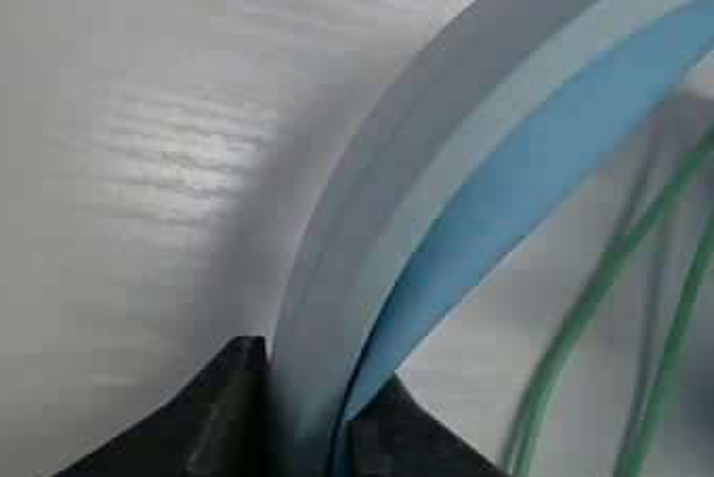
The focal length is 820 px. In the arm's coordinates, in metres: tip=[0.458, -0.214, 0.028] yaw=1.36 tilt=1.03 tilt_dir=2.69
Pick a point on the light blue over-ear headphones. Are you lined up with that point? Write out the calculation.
Light blue over-ear headphones: at (540, 78)
Going straight down, the gripper lands at: (301, 353)
Gap right in the image ≈ 0.010 m
Gap up in the image ≈ 0.034 m
Image right, in the arm's axes = (cos(yaw), sin(yaw)) = (cos(1.36), sin(1.36)) = (0.209, 0.978)
Image up, in the arm's axes = (-sin(yaw), cos(yaw)) = (-0.978, 0.209)
Move = gap right · image right + gap up · image up = 0.010 · (0.209, 0.978) + 0.034 · (-0.978, 0.209) = (-0.031, 0.017) m
Goal = tip + move = (0.458, -0.214) + (-0.031, 0.017) = (0.427, -0.197) m
Distance to move = √((-0.031)² + 0.017²) = 0.035 m
Lined up (within 0.02 m)? 0.035 ≥ 0.02, so no
